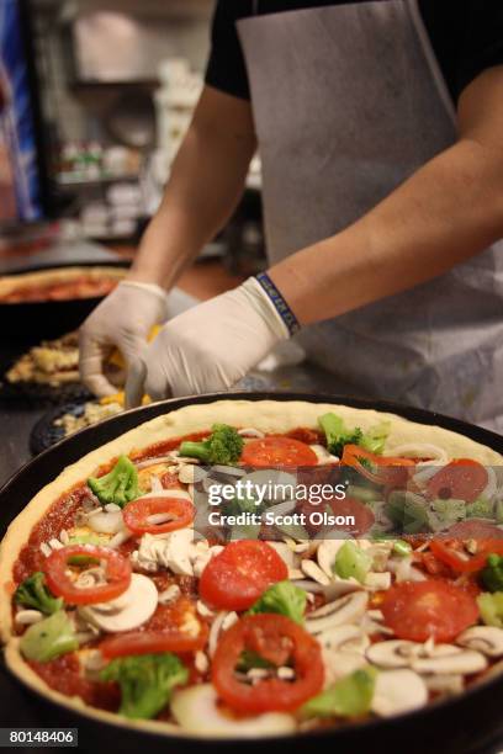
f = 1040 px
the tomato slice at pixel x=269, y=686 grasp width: 6.5 cm
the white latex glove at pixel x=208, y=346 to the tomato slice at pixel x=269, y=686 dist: 34.9 cm
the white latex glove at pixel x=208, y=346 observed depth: 87.8 cm
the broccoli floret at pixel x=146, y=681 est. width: 4.9 cm
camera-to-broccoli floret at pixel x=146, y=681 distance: 60.3 cm
